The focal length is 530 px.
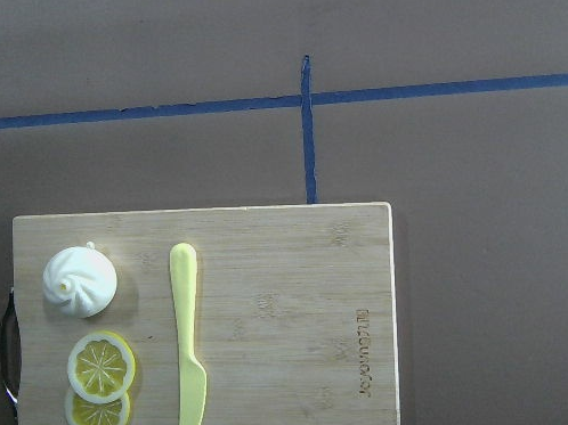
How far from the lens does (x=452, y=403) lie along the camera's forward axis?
43.4 centimetres

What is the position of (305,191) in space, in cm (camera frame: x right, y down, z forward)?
(1.8, -1.8, 45.1)

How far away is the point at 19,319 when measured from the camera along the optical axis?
475mm

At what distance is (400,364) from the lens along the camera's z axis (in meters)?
0.440

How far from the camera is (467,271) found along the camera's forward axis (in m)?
0.431

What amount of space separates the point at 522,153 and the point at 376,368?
21.1cm

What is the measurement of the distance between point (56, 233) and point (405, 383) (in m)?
0.323

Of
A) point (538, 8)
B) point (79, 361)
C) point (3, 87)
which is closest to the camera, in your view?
point (538, 8)

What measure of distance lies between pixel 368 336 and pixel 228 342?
0.116 m

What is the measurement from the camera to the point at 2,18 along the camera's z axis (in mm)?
492

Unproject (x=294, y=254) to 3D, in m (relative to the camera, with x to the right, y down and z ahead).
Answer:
(0.009, 0.035, 0.438)

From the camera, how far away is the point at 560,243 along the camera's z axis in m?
0.419

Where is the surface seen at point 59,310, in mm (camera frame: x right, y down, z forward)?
(-192, 84, 468)

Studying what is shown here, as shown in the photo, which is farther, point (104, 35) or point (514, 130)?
point (104, 35)

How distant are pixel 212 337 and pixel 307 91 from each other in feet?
0.729

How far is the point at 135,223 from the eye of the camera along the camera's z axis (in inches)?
18.03

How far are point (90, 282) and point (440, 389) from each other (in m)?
0.296

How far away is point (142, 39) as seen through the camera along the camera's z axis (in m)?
0.472

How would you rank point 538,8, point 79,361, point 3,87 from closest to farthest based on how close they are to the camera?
point 538,8 → point 79,361 → point 3,87

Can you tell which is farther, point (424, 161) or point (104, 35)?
point (104, 35)

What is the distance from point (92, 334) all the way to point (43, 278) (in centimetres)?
6.3

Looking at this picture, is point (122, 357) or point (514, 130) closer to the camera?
point (514, 130)

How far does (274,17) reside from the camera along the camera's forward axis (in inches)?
17.86
